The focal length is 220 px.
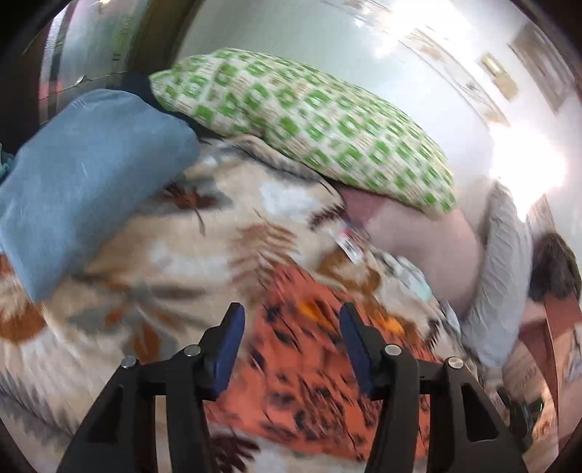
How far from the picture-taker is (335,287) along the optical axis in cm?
35.7

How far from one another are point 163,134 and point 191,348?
31.0 cm

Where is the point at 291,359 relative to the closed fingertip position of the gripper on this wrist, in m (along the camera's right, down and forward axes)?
(0.002, 0.075, 0.077)

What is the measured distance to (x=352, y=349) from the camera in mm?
93

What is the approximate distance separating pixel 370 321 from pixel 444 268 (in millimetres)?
335

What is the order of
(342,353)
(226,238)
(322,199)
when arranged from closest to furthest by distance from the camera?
(342,353) → (226,238) → (322,199)

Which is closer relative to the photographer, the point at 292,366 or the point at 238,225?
the point at 292,366

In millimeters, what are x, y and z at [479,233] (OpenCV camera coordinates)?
(730, -68, 627)

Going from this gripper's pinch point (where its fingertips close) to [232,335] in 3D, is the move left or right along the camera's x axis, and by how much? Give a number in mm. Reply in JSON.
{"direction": "left", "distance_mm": 25}

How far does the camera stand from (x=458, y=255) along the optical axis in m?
0.491

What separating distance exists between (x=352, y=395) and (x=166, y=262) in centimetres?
27.5

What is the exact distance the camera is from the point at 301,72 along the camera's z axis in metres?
0.334

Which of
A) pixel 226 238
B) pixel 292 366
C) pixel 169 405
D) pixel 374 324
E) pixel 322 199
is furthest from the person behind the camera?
pixel 322 199

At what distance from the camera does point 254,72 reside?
0.282 metres

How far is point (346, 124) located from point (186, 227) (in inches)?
12.35

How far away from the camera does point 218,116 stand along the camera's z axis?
31.6 centimetres

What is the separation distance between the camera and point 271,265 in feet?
1.016

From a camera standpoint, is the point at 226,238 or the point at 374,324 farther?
the point at 374,324

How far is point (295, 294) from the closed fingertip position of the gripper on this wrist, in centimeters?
13.0

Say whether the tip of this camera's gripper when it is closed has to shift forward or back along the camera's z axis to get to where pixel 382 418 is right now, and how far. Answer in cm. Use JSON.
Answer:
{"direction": "back", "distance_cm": 8.2}

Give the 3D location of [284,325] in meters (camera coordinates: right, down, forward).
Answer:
(-0.006, 0.079, 0.226)

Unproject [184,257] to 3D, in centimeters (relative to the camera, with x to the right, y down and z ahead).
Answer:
(-12.7, 0.9, 24.6)

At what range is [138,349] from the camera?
0.163m

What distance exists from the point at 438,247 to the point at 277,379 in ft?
1.676

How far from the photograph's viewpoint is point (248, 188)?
0.369 m

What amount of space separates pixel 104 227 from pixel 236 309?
0.201 metres

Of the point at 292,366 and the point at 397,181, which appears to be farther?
the point at 397,181
